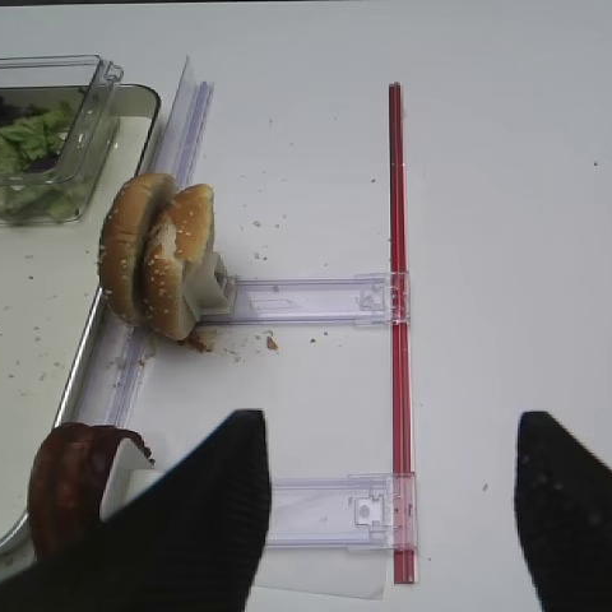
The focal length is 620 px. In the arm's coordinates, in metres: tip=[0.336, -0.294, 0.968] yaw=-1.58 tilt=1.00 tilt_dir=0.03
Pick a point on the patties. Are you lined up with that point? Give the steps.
Patties: at (72, 478)
Spot straight below the gripper: below the picture
Offset right in the picture: about -0.149 m
Offset up in the picture: about 0.049 m
Picture right, in the arm's axes = (cos(yaw), sin(yaw)) = (cos(-1.58), sin(-1.58)) = (-0.009, -1.000)
Picture up, in the arm's axes = (-sin(yaw), cos(yaw)) = (1.000, -0.009)
Move = offset right * picture right + offset up * picture up = -0.149 * (-0.009, -1.000) + 0.049 * (1.000, -0.009) = (0.050, 0.149) m
New position = tip + move = (0.336, -0.294) + (0.050, 0.149) = (0.386, -0.145) m
Length of the move = sqrt(0.050^2 + 0.149^2) = 0.157 m
Lined up (within 0.02 m)? 0.157 >= 0.02, so no
